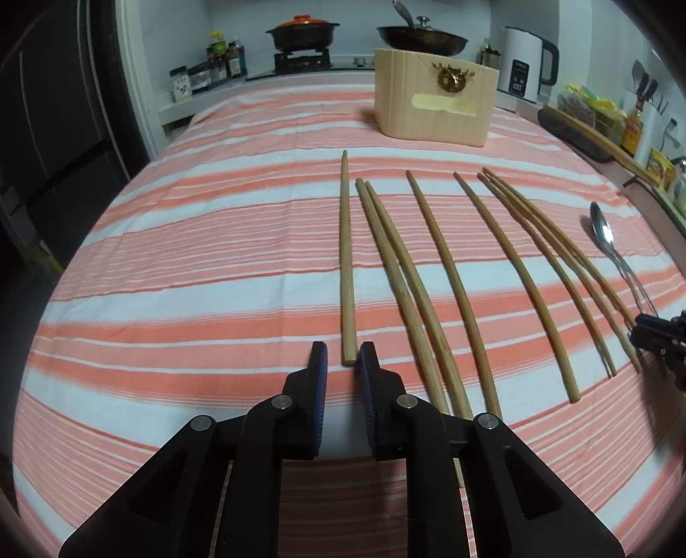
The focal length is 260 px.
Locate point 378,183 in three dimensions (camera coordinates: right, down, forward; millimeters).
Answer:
(33, -87, 217)

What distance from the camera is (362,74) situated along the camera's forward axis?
0.473 meters

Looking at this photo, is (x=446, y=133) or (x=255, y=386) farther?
(x=446, y=133)

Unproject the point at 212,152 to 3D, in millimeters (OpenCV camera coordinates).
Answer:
(-173, -177, 294)

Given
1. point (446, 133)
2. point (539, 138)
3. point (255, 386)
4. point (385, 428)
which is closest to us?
point (385, 428)

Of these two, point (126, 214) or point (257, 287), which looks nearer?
point (257, 287)

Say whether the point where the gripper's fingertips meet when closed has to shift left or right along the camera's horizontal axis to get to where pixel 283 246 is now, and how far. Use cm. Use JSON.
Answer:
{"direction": "left", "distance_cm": 3.8}

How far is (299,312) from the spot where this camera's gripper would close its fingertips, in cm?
3.0

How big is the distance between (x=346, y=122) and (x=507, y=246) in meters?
0.293

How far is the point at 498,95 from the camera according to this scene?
0.479 m

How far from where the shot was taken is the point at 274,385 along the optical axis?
112 mm

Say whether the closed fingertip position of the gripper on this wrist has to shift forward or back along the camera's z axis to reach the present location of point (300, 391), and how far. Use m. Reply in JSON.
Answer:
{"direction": "back", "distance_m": 0.047}

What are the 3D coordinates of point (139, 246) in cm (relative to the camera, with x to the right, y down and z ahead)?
(-17.6, -3.3, 18.0)

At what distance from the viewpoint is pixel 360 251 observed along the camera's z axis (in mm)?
164

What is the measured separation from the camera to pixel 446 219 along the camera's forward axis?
18.4cm

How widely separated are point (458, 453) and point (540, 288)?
133mm

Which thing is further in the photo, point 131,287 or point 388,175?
point 388,175

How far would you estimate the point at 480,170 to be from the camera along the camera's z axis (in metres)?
0.242

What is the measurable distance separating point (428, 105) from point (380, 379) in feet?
1.027

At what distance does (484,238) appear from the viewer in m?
0.171

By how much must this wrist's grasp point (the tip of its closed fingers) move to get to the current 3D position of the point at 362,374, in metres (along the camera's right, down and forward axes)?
(0.009, 0.002, -0.027)

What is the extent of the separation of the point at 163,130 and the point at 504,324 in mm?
815

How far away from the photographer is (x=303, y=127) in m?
0.325

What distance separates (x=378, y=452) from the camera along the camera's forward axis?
0.064m

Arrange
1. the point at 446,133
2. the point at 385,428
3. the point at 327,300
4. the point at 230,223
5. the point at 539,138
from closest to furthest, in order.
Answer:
the point at 385,428 < the point at 327,300 < the point at 230,223 < the point at 446,133 < the point at 539,138

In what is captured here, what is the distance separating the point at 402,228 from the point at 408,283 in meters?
0.049

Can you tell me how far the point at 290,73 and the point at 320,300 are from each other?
70.1 cm
